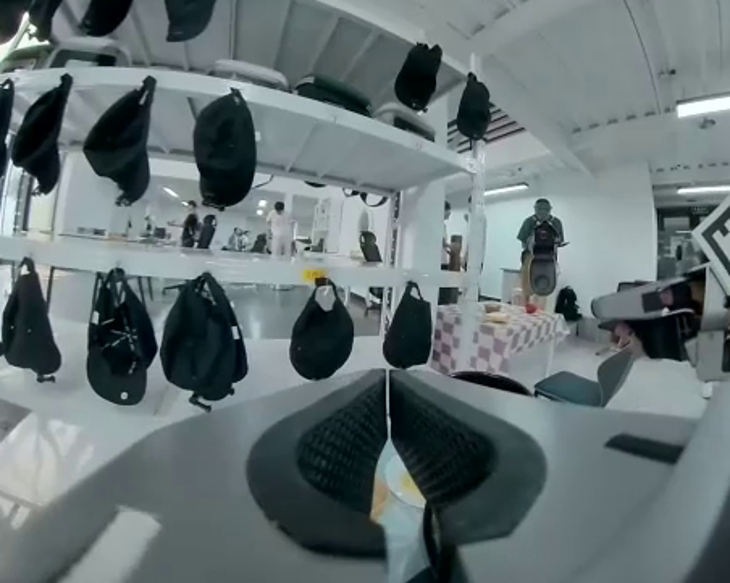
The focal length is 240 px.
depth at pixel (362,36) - 59.2 cm
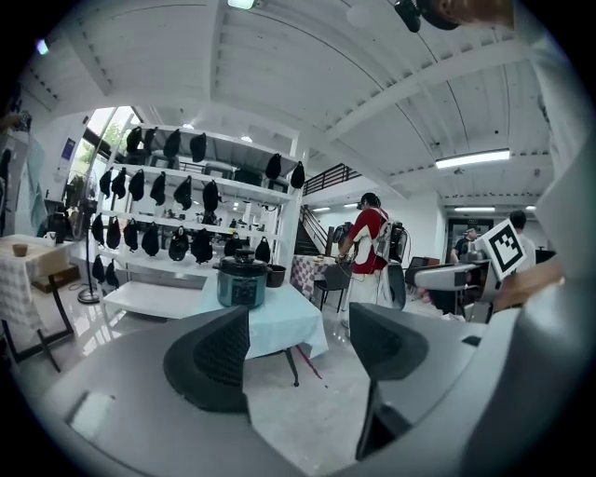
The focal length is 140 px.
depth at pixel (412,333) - 3.9 cm
